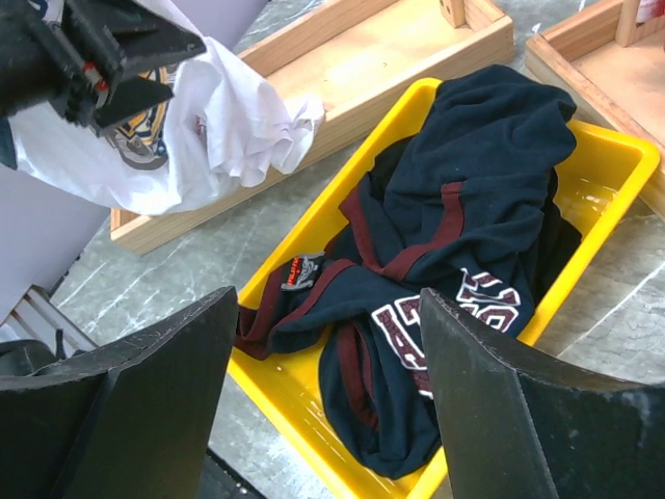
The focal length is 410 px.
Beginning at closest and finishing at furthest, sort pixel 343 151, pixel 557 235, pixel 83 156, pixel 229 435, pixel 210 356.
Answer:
pixel 210 356 < pixel 557 235 < pixel 83 156 < pixel 229 435 < pixel 343 151

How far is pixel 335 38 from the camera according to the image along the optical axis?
2.084 feet

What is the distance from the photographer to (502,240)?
29.9 cm

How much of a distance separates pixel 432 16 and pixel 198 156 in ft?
1.275

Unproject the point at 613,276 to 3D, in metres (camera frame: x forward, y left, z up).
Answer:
(0.351, -0.238, -0.025)

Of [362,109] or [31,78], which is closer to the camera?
[31,78]

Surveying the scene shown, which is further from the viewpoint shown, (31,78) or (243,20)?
(243,20)

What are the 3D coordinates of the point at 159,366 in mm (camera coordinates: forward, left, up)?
(88, 39, -26)

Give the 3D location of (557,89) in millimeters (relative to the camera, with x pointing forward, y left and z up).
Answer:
(349, -187, 136)

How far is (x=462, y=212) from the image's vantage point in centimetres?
33.1

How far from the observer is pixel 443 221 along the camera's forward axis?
349mm

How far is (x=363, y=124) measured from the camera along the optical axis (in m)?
0.510

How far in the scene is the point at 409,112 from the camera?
1.489 feet

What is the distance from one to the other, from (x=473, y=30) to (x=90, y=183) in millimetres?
493

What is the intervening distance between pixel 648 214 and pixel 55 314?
0.750 meters

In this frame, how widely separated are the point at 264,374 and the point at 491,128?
12.02 inches

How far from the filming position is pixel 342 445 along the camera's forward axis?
0.339 metres

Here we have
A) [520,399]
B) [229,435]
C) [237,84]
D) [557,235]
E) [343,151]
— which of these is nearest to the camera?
[520,399]

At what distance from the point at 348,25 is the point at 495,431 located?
671 mm

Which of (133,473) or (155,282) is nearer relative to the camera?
(133,473)

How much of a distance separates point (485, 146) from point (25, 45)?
33.5cm

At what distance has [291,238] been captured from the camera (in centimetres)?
42.1

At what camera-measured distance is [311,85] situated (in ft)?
1.985
